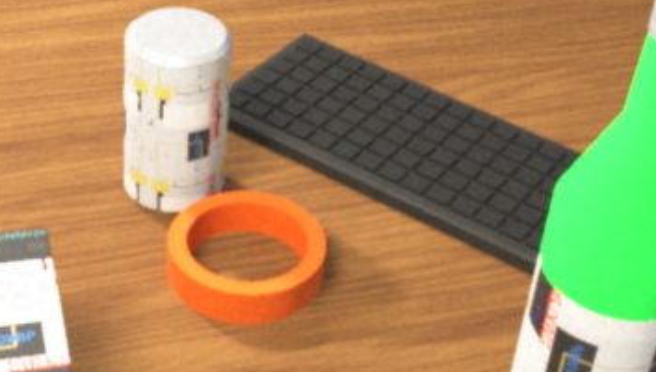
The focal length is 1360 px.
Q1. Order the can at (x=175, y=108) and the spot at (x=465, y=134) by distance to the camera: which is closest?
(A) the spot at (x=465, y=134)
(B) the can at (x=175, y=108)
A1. B

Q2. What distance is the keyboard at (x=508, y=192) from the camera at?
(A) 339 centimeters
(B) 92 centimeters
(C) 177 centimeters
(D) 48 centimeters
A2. B

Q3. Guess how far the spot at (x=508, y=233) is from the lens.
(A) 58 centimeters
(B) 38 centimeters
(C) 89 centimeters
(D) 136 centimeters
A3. C

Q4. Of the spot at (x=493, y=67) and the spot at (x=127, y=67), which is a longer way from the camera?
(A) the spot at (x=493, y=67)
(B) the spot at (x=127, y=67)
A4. A

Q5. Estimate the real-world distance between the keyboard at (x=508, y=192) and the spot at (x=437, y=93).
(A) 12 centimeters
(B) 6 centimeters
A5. A

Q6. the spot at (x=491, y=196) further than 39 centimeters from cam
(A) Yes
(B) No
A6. A

